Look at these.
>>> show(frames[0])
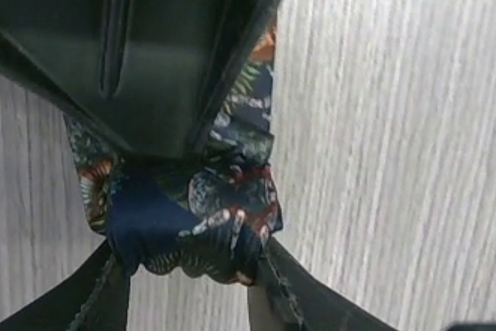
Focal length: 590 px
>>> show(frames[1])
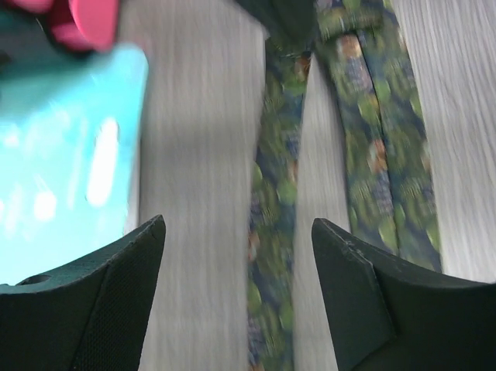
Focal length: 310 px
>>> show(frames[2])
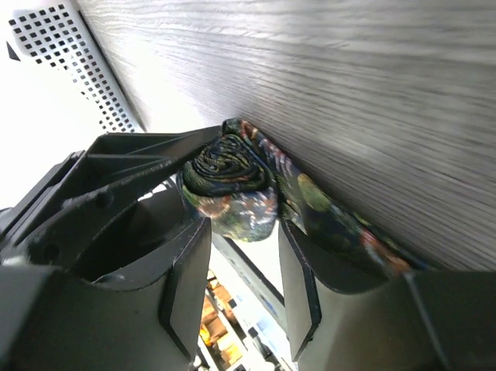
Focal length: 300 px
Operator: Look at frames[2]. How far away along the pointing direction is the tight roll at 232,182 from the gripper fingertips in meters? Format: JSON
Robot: {"result_m": 0.022}
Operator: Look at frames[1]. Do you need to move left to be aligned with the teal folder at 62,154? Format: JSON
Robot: {"result": true}
